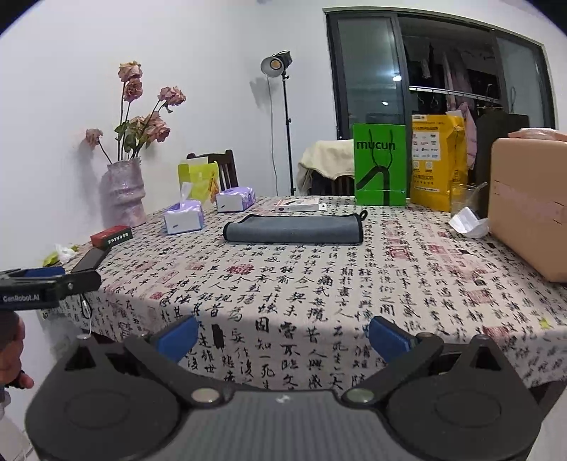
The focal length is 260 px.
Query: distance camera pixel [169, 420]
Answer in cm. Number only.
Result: 4.3
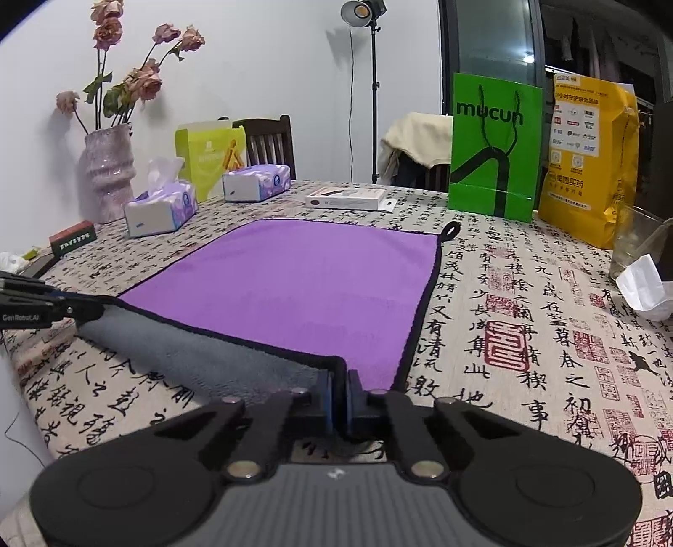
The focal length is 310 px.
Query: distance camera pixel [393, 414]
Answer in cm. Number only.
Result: 7.9
